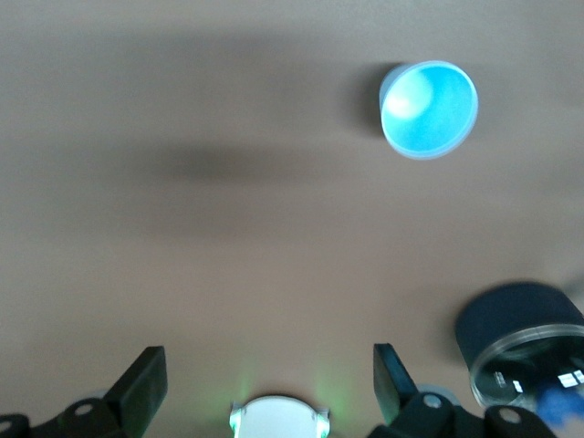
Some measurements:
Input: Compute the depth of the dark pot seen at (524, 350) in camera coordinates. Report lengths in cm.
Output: 42.2 cm
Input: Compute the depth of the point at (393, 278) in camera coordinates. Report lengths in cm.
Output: 48.1 cm
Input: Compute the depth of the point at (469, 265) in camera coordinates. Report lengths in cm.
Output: 46.1 cm
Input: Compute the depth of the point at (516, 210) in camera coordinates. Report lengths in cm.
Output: 41.6 cm
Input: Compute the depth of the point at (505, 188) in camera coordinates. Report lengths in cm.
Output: 40.3 cm
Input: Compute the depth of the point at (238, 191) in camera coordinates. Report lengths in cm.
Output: 42.8 cm
